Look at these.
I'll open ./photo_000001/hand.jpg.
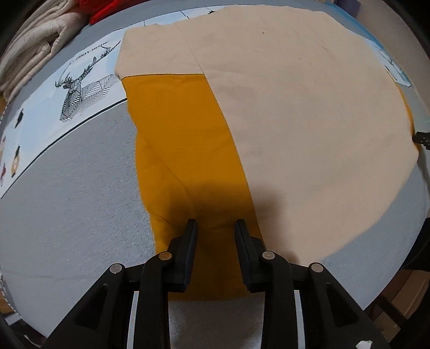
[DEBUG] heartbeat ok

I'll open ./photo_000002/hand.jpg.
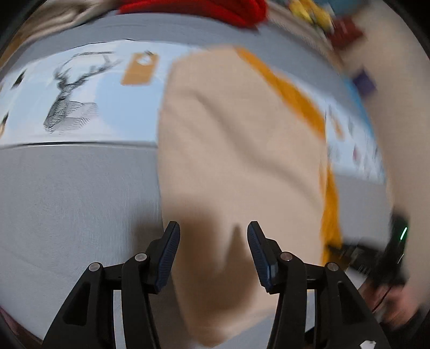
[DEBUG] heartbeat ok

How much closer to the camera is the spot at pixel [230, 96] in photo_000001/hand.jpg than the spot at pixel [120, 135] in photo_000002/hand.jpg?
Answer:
0.047 metres
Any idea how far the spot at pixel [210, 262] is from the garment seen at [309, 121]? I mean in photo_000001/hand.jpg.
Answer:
approx. 0.167 metres
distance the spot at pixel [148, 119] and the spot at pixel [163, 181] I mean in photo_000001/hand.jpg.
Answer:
approx. 0.065 metres
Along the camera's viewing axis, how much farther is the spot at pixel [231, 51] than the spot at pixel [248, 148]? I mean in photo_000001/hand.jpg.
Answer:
approx. 0.026 metres
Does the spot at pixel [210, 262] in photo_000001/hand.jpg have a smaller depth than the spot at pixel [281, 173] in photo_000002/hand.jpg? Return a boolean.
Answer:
true
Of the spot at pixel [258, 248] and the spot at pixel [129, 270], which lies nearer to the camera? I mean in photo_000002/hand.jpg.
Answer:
the spot at pixel [129, 270]
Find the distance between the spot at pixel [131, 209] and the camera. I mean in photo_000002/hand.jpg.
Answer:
approx. 0.180 metres
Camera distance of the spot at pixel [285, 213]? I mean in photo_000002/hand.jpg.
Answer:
approx. 0.179 metres
